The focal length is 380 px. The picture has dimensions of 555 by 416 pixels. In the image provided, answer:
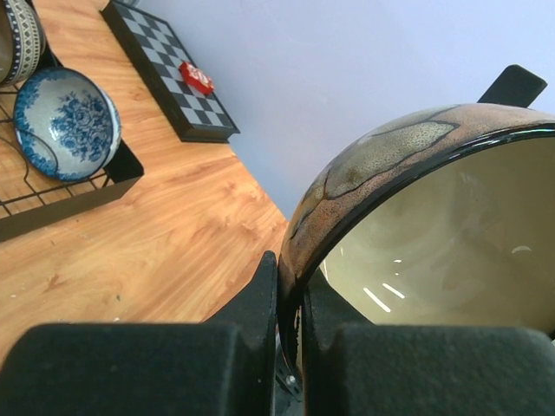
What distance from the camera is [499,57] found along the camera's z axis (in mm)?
657

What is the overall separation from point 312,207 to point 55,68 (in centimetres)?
40.9

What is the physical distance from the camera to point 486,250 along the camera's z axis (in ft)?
0.527

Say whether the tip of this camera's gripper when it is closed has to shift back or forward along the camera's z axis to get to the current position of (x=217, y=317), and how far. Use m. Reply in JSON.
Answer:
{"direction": "back", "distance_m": 0.063}

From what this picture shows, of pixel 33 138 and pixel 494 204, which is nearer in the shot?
pixel 494 204

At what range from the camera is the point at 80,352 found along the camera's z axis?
3.3 cm

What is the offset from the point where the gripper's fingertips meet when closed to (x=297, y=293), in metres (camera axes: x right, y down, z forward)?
(0.000, 0.003, -0.048)

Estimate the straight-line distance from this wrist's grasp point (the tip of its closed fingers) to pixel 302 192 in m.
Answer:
0.705

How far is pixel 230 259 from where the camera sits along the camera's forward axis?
0.600m

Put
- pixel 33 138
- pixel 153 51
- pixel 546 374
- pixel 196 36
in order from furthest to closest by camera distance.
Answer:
pixel 196 36, pixel 153 51, pixel 33 138, pixel 546 374

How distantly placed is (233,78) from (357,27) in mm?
284

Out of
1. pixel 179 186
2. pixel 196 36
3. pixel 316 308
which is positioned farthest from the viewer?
pixel 196 36

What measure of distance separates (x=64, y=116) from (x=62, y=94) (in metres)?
0.028

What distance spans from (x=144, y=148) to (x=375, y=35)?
1.581 feet

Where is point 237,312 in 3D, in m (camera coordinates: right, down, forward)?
(-0.009, 0.024, 0.086)

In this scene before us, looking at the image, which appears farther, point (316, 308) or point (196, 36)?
point (196, 36)

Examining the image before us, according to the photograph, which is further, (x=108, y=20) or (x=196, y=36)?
(x=196, y=36)

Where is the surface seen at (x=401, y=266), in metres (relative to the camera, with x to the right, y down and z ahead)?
(0.056, 0.026, 0.167)

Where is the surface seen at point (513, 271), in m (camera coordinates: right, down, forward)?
(0.104, 0.028, 0.159)

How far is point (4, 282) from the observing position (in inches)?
13.36

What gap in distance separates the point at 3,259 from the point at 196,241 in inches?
9.92

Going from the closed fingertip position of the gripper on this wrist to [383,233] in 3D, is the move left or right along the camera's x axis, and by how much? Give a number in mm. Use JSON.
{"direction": "right", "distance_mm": 41}

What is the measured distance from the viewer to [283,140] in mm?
833

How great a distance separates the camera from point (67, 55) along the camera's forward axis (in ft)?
1.929

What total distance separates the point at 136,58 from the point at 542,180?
73.2cm

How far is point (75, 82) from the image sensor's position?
1.366 feet

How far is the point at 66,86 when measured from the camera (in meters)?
0.421
